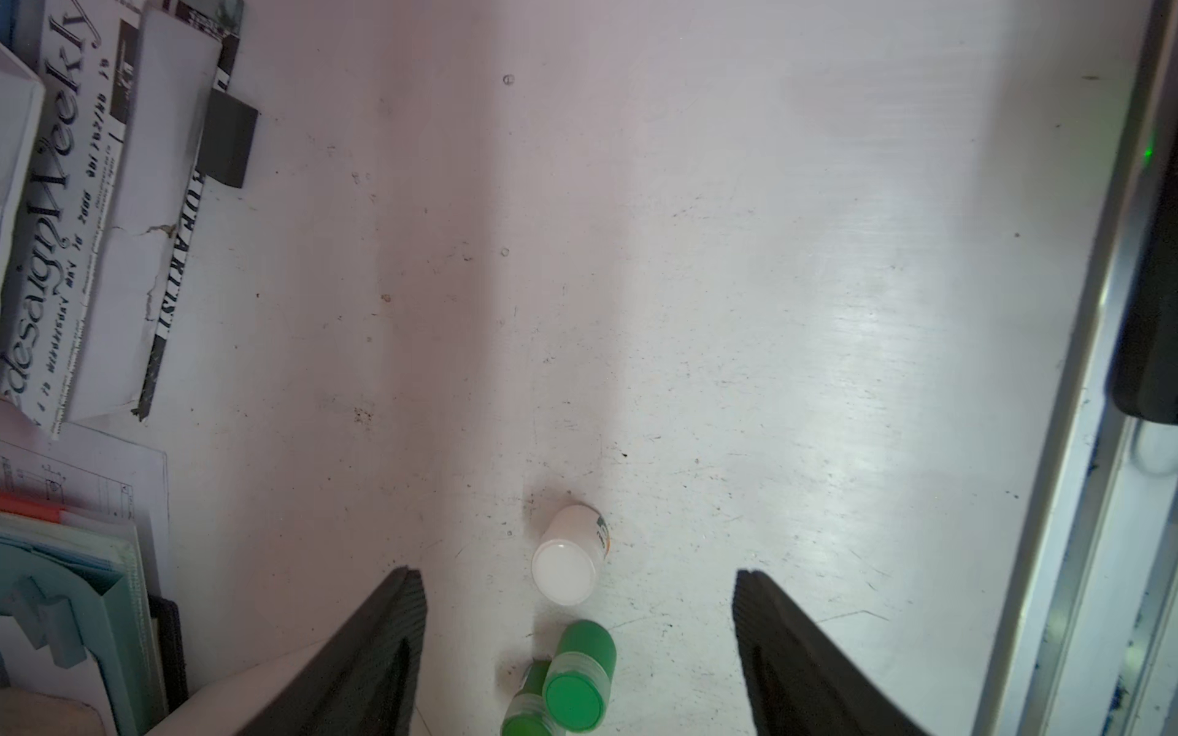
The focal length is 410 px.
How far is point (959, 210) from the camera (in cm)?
16.7
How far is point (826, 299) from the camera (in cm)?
18.2
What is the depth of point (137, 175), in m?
0.224
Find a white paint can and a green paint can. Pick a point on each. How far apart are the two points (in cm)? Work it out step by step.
White paint can: pixel (574, 543), depth ≈ 19.1 cm
Green paint can: pixel (578, 681), depth ≈ 20.1 cm
Gap across the image ≈ 6.8 cm
Depth gap = 20.1 − 19.1 = 1.0 cm
Total distance = √(gap across the image² + depth gap²) = √(6.8² + 1.0²) = 6.9 cm
